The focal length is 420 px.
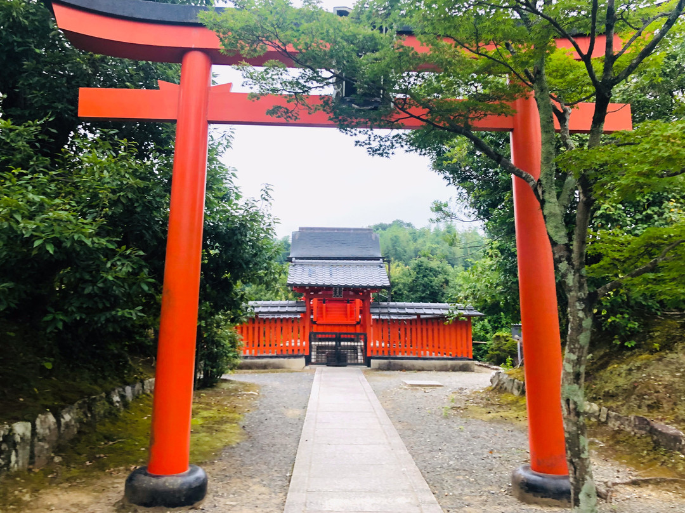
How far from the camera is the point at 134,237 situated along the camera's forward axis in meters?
4.48

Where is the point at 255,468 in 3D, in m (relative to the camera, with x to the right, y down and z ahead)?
(-0.90, 2.18, 4.36)

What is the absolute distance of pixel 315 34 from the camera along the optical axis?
3.25m

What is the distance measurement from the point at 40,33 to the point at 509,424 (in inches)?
330

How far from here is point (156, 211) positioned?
4.51m

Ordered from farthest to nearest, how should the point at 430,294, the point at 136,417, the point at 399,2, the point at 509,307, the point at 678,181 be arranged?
the point at 430,294 > the point at 509,307 > the point at 136,417 > the point at 399,2 > the point at 678,181

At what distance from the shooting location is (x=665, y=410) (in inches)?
185

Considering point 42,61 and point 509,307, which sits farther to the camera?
point 509,307

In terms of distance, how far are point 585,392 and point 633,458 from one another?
148 cm

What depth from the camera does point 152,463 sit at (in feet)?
11.5

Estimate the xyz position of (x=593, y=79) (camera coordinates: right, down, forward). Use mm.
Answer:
(1618, -1143, 2738)

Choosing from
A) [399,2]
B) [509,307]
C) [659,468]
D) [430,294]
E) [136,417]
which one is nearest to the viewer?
[399,2]

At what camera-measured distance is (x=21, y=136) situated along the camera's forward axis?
4.52 m

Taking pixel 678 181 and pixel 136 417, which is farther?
pixel 136 417

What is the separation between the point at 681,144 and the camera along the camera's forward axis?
2143 millimetres

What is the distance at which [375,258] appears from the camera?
16.6 m

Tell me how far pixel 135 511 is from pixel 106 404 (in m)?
2.11

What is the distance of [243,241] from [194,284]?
5.99ft

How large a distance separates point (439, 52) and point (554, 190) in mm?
1388

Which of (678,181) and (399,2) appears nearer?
(678,181)

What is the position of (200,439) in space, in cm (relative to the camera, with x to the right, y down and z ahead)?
(-175, 225, 525)

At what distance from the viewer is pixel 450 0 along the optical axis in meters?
2.91

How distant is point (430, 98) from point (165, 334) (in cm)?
297
